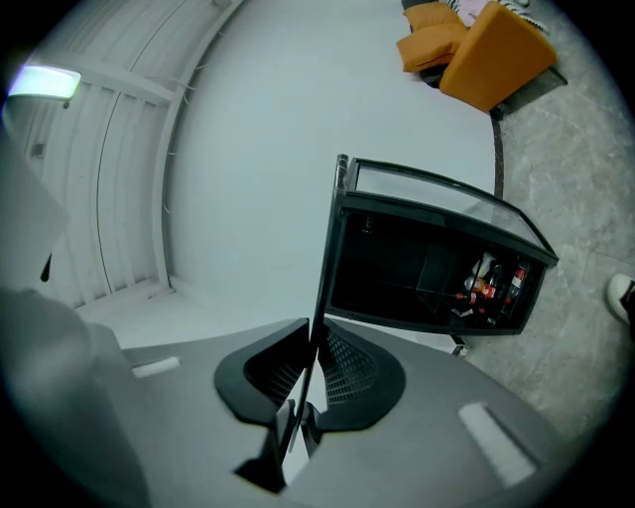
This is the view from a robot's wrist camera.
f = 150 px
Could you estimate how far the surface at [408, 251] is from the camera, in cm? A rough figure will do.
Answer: about 61 centimeters
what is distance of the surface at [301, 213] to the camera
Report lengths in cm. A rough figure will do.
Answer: about 76 centimeters
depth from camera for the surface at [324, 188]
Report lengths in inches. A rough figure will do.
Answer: about 28 inches
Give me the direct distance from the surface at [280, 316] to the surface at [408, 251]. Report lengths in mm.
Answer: about 827 millimeters
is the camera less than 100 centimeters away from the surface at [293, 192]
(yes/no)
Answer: yes
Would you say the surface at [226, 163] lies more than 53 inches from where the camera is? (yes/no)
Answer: no
